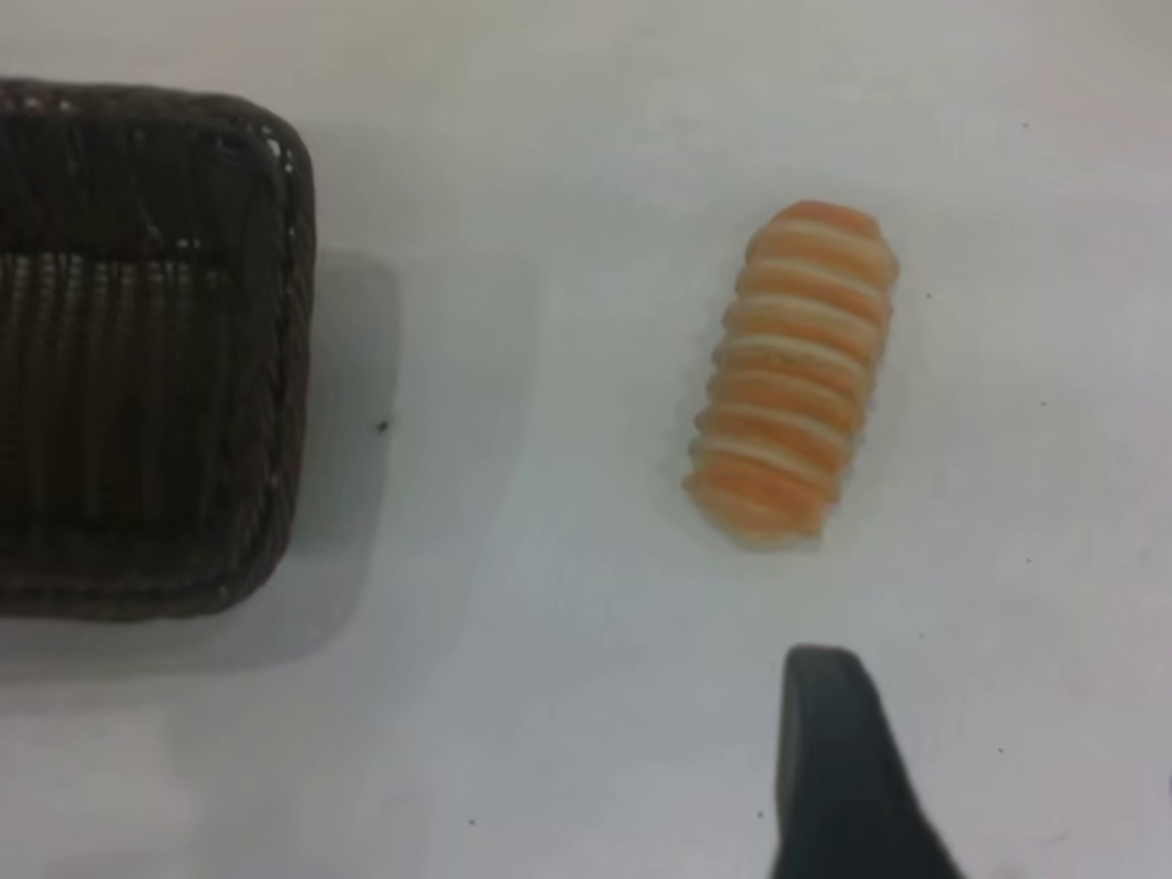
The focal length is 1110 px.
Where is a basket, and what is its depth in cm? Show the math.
Location: (156, 209)
Edges: (157, 90), (157, 616)
Apparent size = 616 - 90 = 526 px
Physical size ≈ 21.1 cm
Distance = focal length * physical size / apparent size = 1110 * 21.1 / 526 = 44.5 cm
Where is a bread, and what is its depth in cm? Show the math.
Location: (799, 352)
Edges: (717, 352), (868, 394)
Apparent size = sqrt((868 - 717)^2 + (394 - 352)^2) = 157 px
Physical size ≈ 5.9 cm
Distance = focal length * physical size / apparent size = 1110 * 5.9 / 157 = 41.7 cm
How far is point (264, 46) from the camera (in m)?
0.591
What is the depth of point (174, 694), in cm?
45.0
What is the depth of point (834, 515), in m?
0.436
